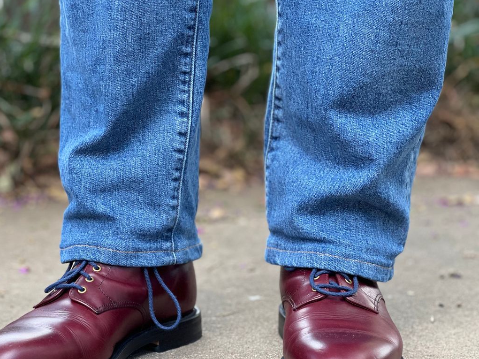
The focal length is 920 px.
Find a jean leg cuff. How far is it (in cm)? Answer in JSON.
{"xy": [130, 255], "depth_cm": 87.4}
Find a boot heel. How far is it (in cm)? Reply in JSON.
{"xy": [180, 333], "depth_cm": 92.2}
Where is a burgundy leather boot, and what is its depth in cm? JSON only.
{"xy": [90, 327], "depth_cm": 83.7}
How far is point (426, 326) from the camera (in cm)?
97.0
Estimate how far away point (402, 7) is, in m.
0.819
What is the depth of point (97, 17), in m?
0.845
